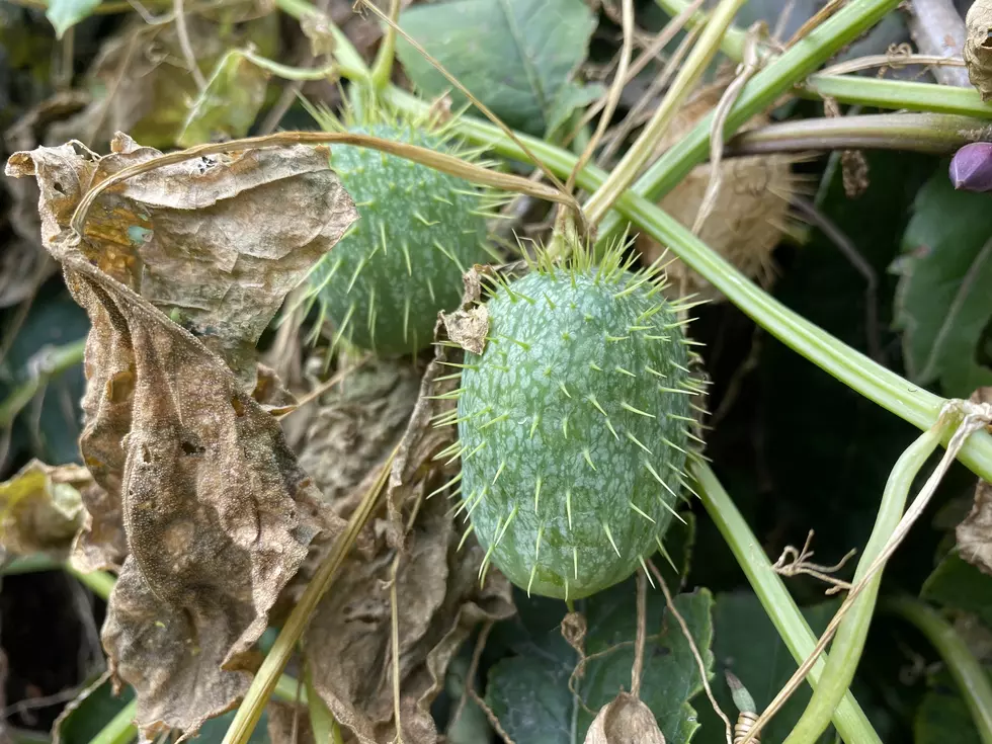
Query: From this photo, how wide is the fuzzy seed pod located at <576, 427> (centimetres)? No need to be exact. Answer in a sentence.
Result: The estimated width of the fuzzy seed pod located at <576, 427> is 3 cm.
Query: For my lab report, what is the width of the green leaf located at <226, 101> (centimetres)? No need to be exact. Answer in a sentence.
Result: The real width of the green leaf located at <226, 101> is roughly 1 cm.
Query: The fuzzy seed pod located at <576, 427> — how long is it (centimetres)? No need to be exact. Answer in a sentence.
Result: The overall length of the fuzzy seed pod located at <576, 427> works out to 4 cm.
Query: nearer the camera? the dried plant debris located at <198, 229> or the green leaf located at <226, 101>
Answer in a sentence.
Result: Depth-wise, of the dried plant debris located at <198, 229> and the green leaf located at <226, 101>, the nearer is the dried plant debris.
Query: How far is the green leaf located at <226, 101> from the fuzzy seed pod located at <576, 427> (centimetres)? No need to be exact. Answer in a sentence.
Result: The distance of the green leaf located at <226, 101> from the fuzzy seed pod located at <576, 427> is about 9 cm.
